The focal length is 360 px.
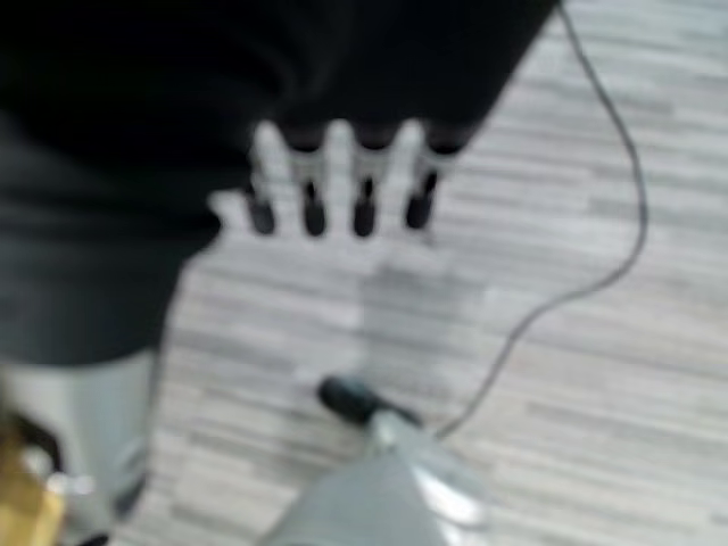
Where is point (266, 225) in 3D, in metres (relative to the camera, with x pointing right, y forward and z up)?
(-0.054, 0.241, 0.043)

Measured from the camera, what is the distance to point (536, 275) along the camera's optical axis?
0.645m

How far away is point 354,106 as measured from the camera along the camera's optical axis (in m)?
0.125

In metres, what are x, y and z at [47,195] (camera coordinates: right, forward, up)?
(-0.074, 0.089, 0.024)

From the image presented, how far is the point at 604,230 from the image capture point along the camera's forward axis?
25.39 inches

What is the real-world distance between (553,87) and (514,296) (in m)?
0.429

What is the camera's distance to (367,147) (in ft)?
0.420

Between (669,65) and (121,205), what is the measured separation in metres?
0.989

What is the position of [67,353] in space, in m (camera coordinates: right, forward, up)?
(-0.104, 0.134, -0.023)

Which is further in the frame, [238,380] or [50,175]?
[238,380]

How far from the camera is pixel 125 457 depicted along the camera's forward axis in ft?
0.700

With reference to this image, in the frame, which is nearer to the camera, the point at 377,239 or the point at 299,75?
the point at 299,75

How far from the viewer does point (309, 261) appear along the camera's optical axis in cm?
70.0

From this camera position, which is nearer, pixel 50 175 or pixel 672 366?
pixel 50 175

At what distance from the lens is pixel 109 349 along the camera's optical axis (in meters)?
0.143

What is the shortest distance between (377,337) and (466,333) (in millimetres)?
160

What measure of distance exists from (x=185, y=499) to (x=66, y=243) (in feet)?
2.270

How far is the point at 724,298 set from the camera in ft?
1.956

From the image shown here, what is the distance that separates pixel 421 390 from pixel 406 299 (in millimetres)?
164

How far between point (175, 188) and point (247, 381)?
606 millimetres

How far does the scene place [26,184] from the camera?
0.283ft
